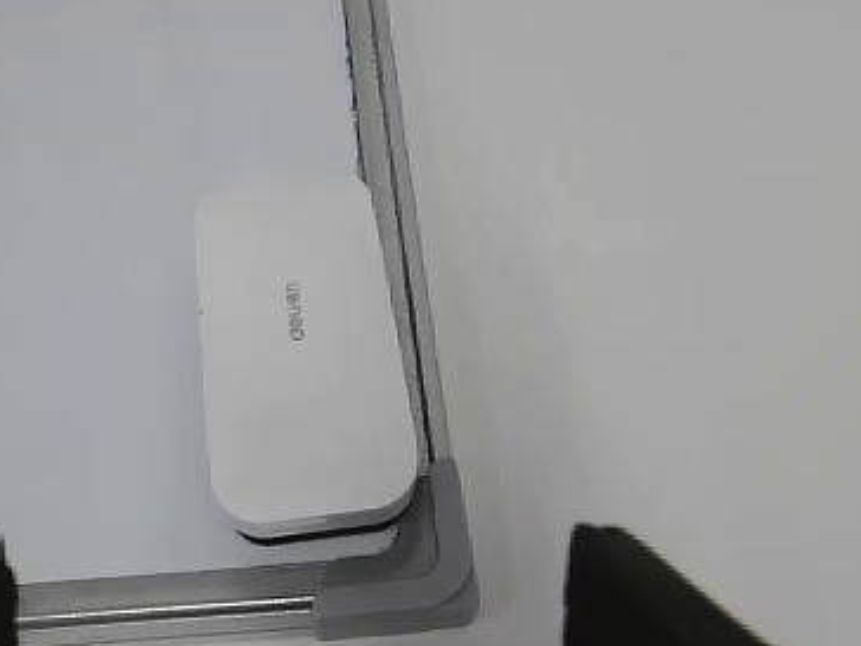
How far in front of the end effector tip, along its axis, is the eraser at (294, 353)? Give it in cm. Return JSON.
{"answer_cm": 22.0}
